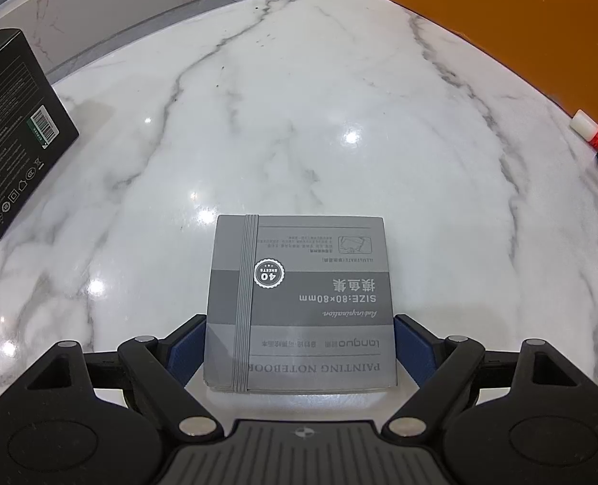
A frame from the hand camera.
how far between the surface at <29, 432> and the surface at <282, 396>
(in centimetres) Reply in plain English. -> It's about 11.0 cm.
What is the depth value of the surface at <29, 432>? (in centimetres) Reply in plain English. -> About 4.9 cm.
How much further from the camera does the surface at <181, 258> appear to be than the surface at <319, 387>? (in centimetres) Reply in plain English. -> 5.1 cm.
I'd like the distance from the camera to the surface at <273, 40>. (in centimetres) Reply in plain English. -> Its depth is about 27.1 cm.
What depth would a depth sensor at the camera report for the surface at <578, 58>? (in centimetres) Reply in plain English. -> Maybe 19.5 cm.
The surface at <195, 367> is how far from the camera? (in centimetres) Reply in plain English. -> 12.4 cm or so.
How far is the surface at <282, 396> from me, looking through this camera? (in centimetres) Reply in plain English. -> Looks like 14.5 cm.
How far is the surface at <181, 258> away from the surface at <273, 40>? (in centimetres) Reply in plain English. -> approx 20.5 cm
